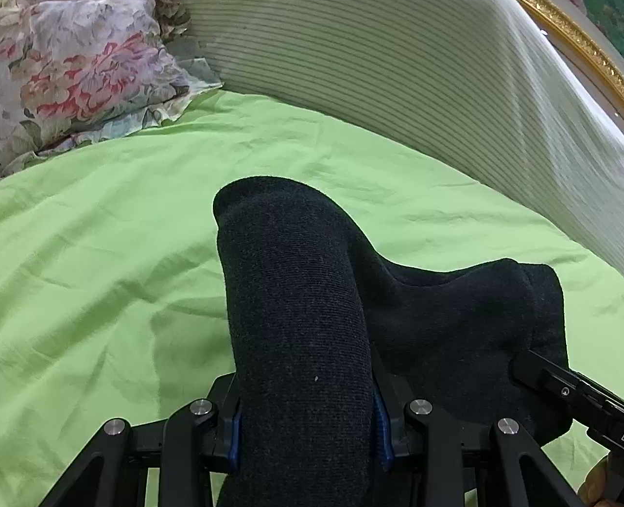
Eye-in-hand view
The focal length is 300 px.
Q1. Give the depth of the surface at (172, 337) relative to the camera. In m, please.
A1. About 0.192 metres.

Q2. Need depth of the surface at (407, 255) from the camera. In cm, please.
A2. About 31.4 centimetres.

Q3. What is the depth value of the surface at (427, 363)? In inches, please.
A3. About 5.3 inches.

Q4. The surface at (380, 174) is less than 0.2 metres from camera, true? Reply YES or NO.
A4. NO.

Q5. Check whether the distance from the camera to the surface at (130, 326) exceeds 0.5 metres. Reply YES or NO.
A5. NO.

